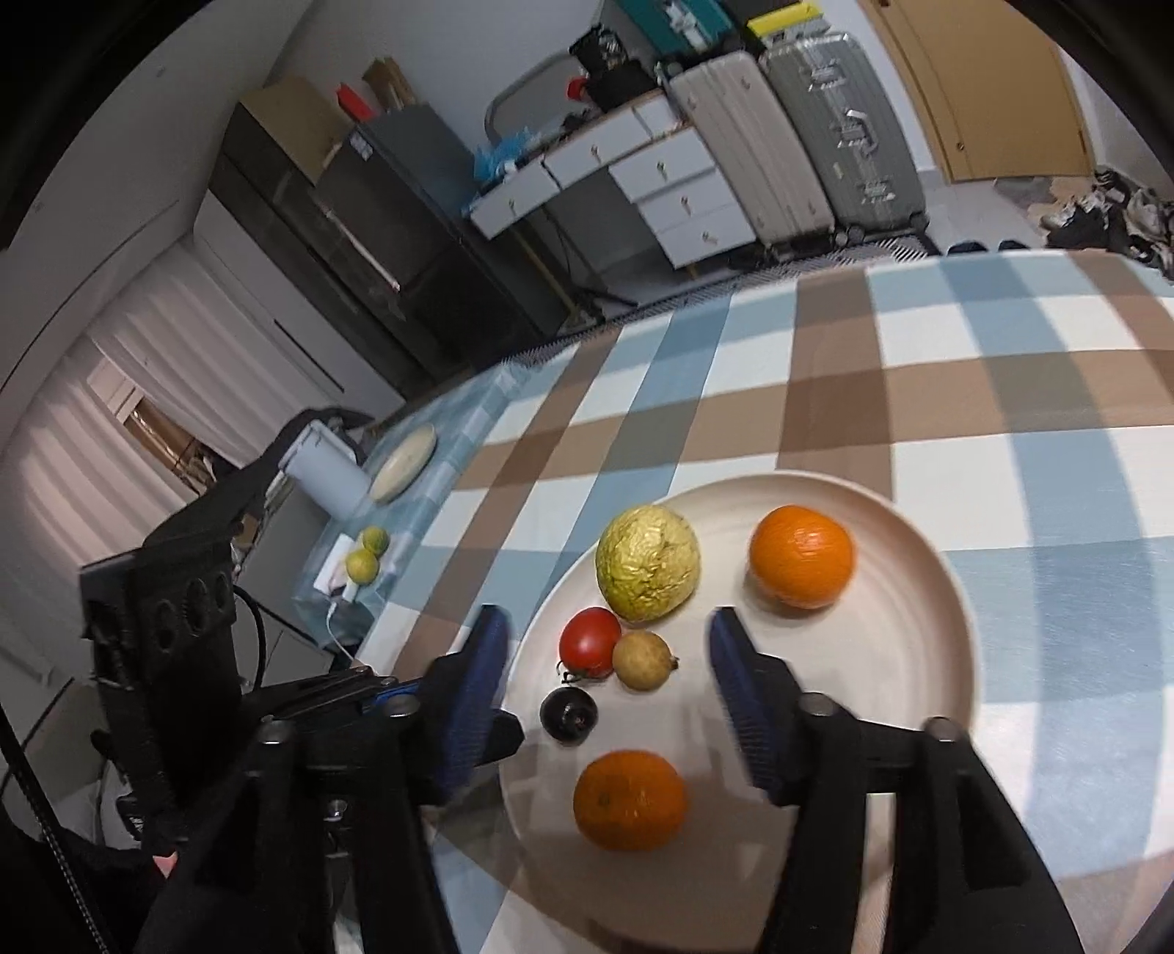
What does the wrinkled yellow-green fruit at (650, 555) measure across? Measure in inches. Format: JSON
Answer: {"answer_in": 1.9}
Tell me: the plate at (894, 650) or the dark fruit at (569, 713), which is nearer the camera? Format: JSON
Answer: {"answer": "plate"}
